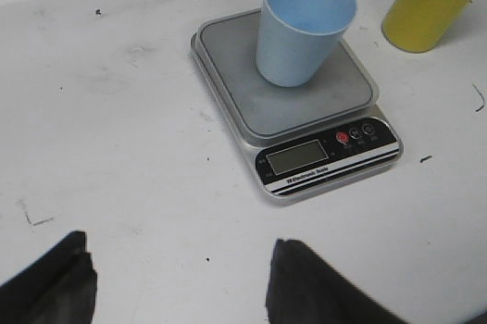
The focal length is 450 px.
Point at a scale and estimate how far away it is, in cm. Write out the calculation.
Position in the image: (311, 139)
Edges: (231, 129), (360, 63)
Span in pixels = √((360 − 231)² + (129 − 63)²) = 145 px
Real span ≈ 14.7 cm
Distance from the camera = focal length × real span ÷ span in pixels = 450 × 14.7 ÷ 145 = 45.6 cm
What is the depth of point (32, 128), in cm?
43.0
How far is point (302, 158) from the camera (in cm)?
41.1
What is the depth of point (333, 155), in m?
0.416
